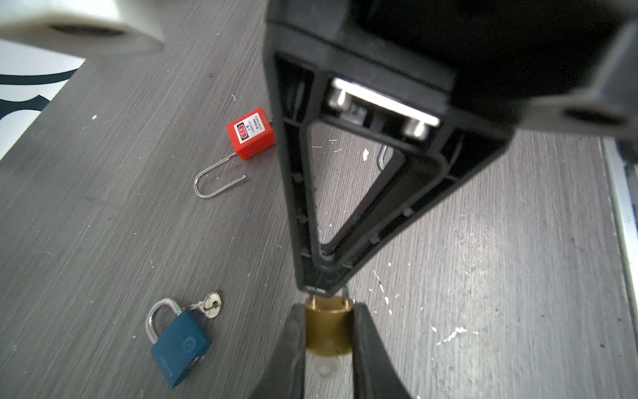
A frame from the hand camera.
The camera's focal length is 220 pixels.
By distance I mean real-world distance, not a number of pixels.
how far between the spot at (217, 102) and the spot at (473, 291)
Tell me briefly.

Best guess: 34.4cm.

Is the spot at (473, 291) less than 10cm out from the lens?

No

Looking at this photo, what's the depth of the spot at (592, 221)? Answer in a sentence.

Its depth is about 18.5cm.

